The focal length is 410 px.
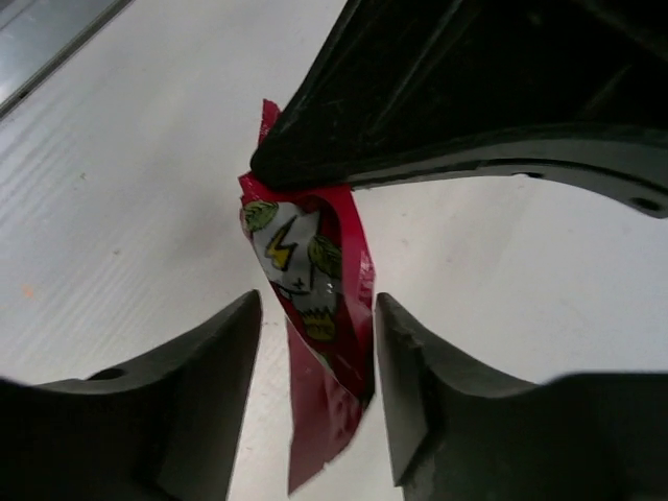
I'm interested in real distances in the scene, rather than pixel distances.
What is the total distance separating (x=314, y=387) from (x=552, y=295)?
12.43 inches

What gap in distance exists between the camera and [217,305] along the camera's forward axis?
224 millimetres

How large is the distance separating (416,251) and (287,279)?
0.189 m

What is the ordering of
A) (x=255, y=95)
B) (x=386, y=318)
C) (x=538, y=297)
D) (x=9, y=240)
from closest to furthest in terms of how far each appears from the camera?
(x=386, y=318), (x=9, y=240), (x=255, y=95), (x=538, y=297)

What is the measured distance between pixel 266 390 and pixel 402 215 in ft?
0.469

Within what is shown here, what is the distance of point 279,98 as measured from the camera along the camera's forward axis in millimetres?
229

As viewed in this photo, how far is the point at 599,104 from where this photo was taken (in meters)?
0.090

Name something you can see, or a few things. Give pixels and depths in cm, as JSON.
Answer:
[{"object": "pink-red snack", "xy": [312, 312], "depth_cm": 11.3}]

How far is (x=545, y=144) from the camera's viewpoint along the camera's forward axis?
9.9cm

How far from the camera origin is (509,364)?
0.350m

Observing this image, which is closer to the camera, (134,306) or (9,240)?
(9,240)

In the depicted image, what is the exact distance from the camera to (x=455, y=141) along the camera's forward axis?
103 millimetres

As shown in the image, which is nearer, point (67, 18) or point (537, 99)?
point (537, 99)

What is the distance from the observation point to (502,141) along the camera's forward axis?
0.099 m

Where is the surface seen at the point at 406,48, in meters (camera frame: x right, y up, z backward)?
(0.019, 0.055, -0.107)

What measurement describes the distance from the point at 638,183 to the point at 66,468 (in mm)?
134

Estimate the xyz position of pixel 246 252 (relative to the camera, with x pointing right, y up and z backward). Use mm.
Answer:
(-49, 3, -229)

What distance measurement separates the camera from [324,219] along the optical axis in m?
0.116
